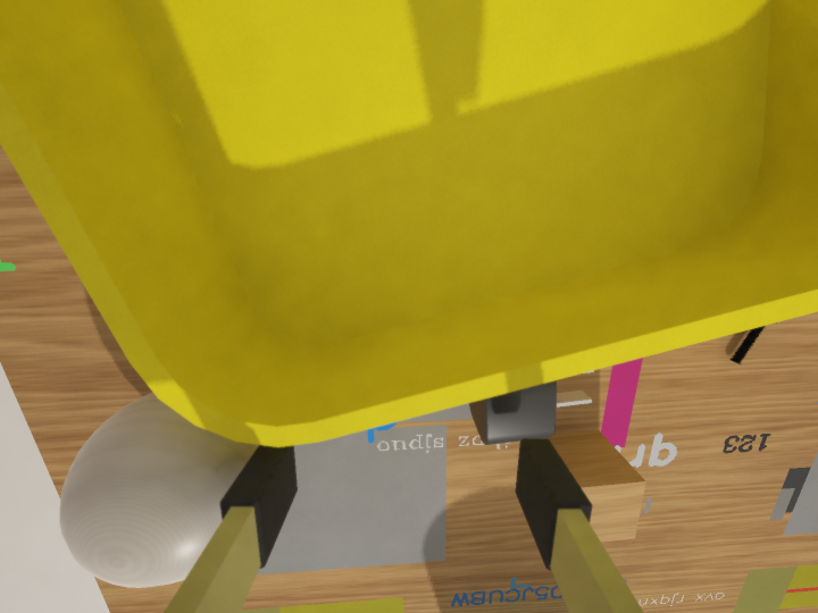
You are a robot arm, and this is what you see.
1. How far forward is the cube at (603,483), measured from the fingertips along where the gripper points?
0.7 inches
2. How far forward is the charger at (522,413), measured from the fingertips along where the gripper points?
0.5 inches
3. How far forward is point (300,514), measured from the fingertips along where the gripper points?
1.6 inches
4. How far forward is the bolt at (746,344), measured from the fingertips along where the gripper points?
1.7 inches
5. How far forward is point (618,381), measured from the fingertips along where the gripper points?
1.8 inches
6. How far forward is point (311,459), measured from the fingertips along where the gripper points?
1.6 inches
